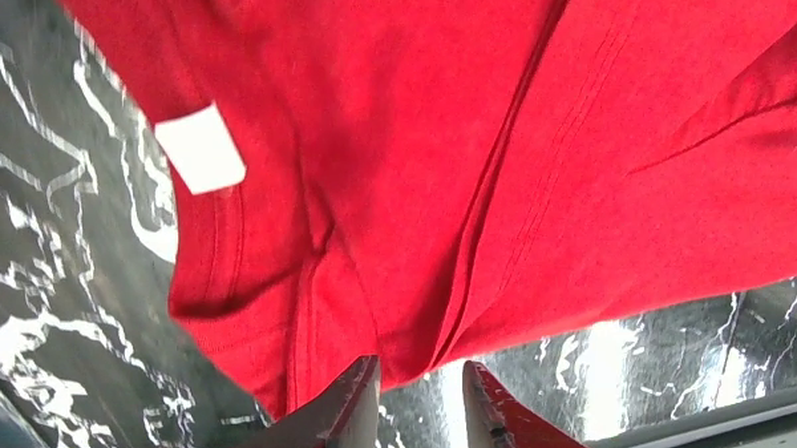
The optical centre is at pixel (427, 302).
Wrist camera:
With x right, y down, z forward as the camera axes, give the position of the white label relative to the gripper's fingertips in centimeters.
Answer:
-7.6, -7.4, 2.5
